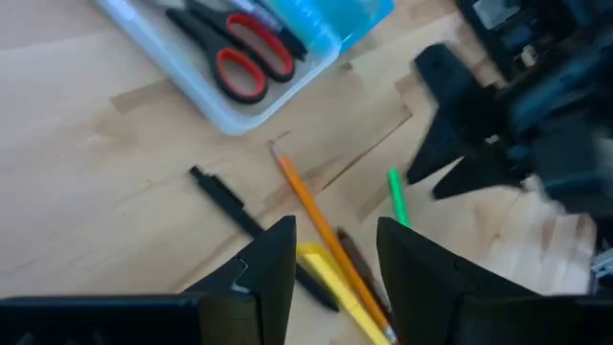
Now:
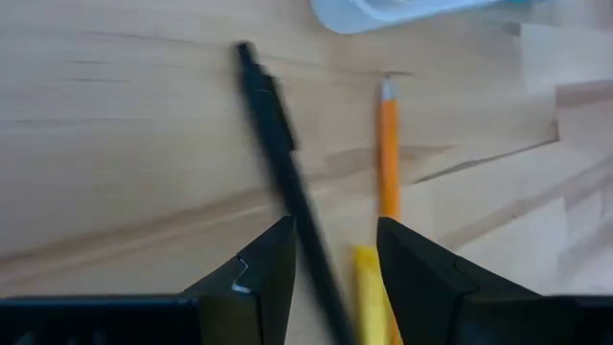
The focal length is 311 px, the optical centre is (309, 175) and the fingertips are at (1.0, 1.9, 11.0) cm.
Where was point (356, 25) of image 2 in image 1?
[247, 128]
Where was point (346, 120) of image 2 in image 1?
[263, 176]
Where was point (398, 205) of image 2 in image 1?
[318, 208]
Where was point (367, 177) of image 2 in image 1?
[291, 200]
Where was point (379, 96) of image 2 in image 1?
[274, 155]
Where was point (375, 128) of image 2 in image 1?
[281, 172]
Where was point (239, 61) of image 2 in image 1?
[195, 177]
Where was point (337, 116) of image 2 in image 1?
[258, 176]
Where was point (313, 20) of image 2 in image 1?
[222, 135]
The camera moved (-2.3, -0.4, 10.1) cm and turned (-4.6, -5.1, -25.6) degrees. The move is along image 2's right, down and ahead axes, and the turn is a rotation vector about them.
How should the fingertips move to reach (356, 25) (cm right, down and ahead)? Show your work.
In image 1: (247, 128)
Lens distortion: small
Without the rotation = (247, 128) rotated by (4.6, 5.1, 25.6) degrees = (306, 87)
Parallax in y = 87 - 25 = 62 px
Pixels from centre = 87 - 175 = -88 px
Depth = (focal length × move down - pixels from centre × move ahead) / parallax = (311 × (-0.4) - (-88) × 10.1) / 62 = (-124.4 - (-888.8)) / 62 = 764.4 / 62 = 12.3 cm
Right of the camera = (x - centre x) × depth / focal length = (356 - 309) × 12.3 / 311 = 1.9 cm
Down from the camera = (y - centre y) × depth / focal length = (25 - 175) × 12.3 / 311 = -5.9 cm
From the fingertips = (right, down, depth) - fingertips = (1.9, -5.9, 12.3) - (1.0, 1.9, 11.0) = (0.9, -7.8, 1.3) cm
Is that point where the fingertips would close? no
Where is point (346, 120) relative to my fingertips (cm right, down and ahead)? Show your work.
In image 1: (263, 176)
Lens distortion: small
Without the rotation = (263, 176) rotated by (4.6, 5.1, 25.6) degrees = (299, 138)
Parallax in x = 299 - 346 = -47 px
Pixels from centre = 299 - 309 = -10 px
Depth = (focal length × move right - pixels from centre × move ahead) / parallax = (311 × (-2.3) - (-10) × 10.1) / (-47) = (-715.3 - (-101)) / (-47) = -614.3 / (-47) = 13.1 cm
Right of the camera = (x - centre x) × depth / focal length = (346 - 309) × 13.1 / 311 = 1.6 cm
Down from the camera = (y - centre y) × depth / focal length = (120 - 175) × 13.1 / 311 = -2.3 cm
From the fingertips = (right, down, depth) - fingertips = (1.6, -2.3, 13.1) - (1.0, 1.9, 11.0) = (0.6, -4.2, 2.1) cm
Is that point where the fingertips would close? no
